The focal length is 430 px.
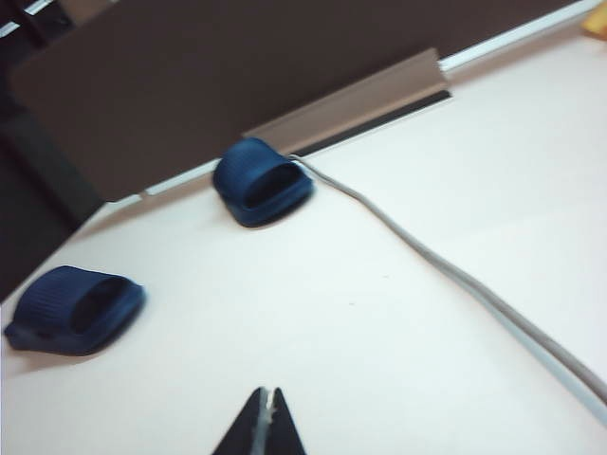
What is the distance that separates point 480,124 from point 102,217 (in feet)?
2.881

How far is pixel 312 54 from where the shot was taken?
0.770 meters

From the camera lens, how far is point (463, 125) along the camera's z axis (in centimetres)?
53.7

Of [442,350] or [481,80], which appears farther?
[481,80]

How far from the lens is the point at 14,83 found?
0.871m

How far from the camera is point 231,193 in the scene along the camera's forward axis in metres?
0.603

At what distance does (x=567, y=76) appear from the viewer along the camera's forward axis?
20.25 inches

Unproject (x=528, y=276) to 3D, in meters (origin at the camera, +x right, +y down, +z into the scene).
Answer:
(0.148, 0.034, 0.292)

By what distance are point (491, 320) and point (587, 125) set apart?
25.1cm

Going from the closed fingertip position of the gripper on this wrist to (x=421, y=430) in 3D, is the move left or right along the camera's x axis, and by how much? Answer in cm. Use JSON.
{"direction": "right", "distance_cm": 7.1}

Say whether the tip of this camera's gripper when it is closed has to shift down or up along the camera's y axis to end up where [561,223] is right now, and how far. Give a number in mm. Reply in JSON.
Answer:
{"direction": "up", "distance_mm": 39}

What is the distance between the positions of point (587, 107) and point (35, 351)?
715mm

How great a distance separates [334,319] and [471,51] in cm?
61.1

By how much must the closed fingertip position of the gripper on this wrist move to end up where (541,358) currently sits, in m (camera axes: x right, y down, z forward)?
(0.137, 0.036, 0.144)

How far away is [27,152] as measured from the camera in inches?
136.02

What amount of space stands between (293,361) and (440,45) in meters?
0.627

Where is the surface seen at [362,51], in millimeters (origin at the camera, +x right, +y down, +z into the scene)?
(94, -306, 758)

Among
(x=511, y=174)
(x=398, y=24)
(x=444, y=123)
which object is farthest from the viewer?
(x=398, y=24)

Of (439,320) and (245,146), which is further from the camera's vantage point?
(245,146)

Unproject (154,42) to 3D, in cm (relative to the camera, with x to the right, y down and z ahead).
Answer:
(-28.3, -33.6, 79.2)

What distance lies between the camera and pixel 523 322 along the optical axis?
26.4 centimetres

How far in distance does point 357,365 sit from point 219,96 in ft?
2.197

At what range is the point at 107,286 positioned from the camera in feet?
1.804

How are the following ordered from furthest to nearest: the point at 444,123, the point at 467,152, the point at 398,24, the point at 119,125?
the point at 119,125, the point at 398,24, the point at 444,123, the point at 467,152

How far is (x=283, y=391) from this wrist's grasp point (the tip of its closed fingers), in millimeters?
228

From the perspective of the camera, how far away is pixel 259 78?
0.804 m
